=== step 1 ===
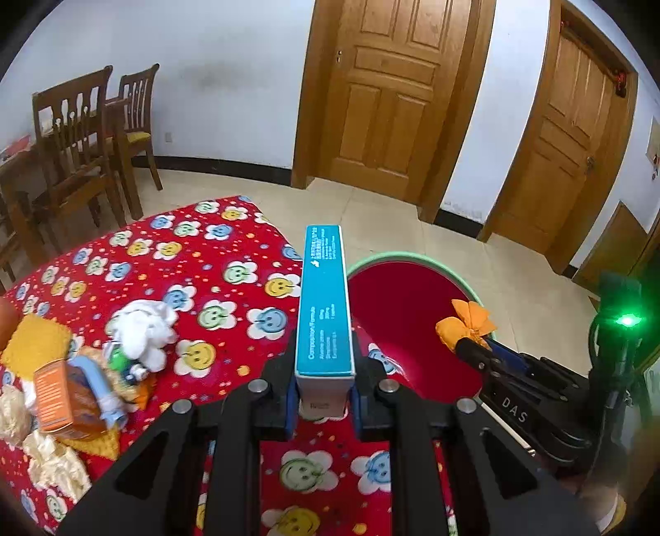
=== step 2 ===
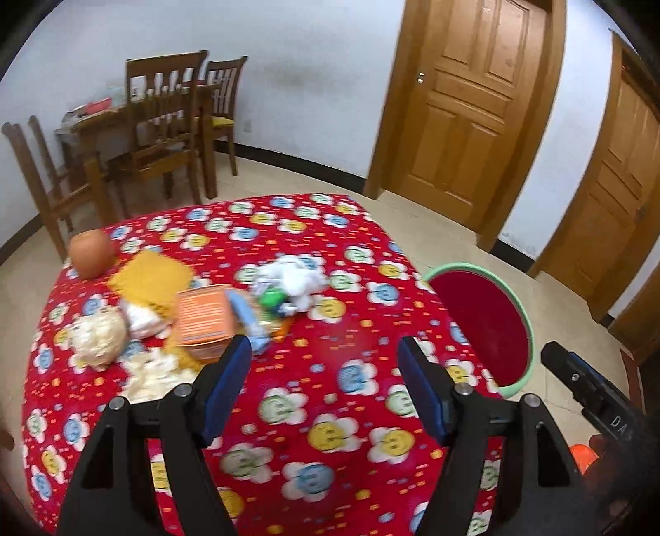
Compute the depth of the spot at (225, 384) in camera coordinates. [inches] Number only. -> 3.1
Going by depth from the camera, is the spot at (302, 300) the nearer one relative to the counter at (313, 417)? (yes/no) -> No
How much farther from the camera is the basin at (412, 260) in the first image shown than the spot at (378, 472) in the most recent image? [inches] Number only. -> 8.2
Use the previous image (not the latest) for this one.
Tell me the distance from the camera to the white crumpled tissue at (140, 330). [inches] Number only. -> 5.7
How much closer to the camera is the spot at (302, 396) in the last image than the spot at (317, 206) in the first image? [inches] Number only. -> 51.9
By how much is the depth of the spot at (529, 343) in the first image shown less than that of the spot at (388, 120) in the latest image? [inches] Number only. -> 16.3
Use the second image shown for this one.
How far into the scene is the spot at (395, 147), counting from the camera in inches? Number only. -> 61.9
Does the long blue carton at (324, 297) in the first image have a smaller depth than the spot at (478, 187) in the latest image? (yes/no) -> Yes
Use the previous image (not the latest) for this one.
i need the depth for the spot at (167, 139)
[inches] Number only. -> 61.6
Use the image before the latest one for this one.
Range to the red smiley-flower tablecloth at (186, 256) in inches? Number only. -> 10.7
